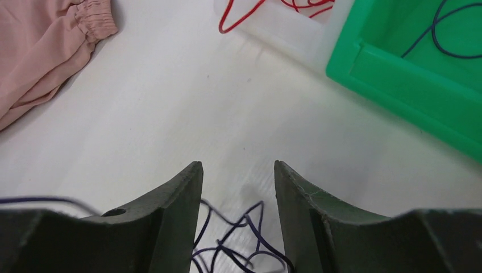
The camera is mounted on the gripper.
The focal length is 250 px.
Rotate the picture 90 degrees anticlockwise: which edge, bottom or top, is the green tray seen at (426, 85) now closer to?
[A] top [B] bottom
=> A
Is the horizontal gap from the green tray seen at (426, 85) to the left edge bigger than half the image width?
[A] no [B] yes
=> B
